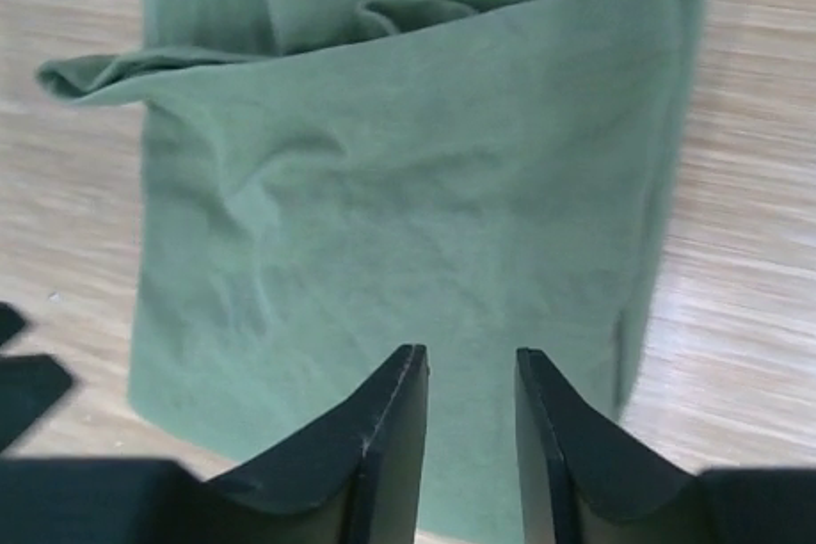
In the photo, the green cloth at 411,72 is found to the left of the gripper.
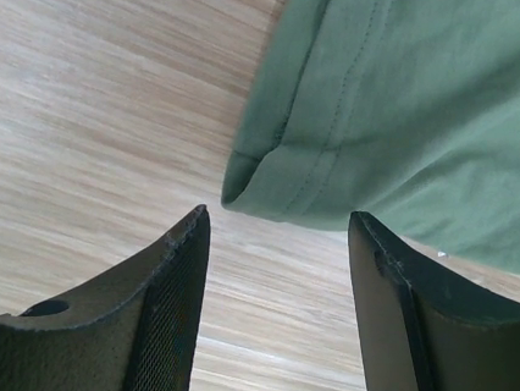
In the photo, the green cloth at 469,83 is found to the right of the gripper.
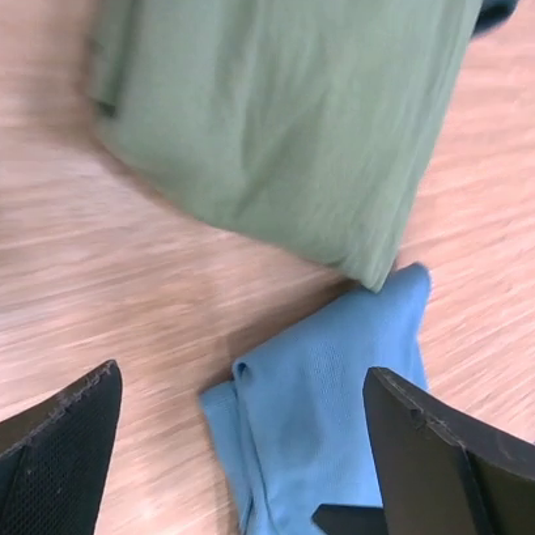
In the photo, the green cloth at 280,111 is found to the right of the gripper.
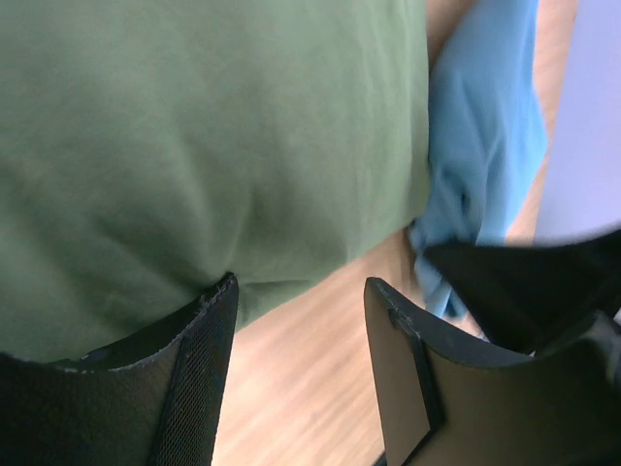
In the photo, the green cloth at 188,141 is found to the left of the gripper.
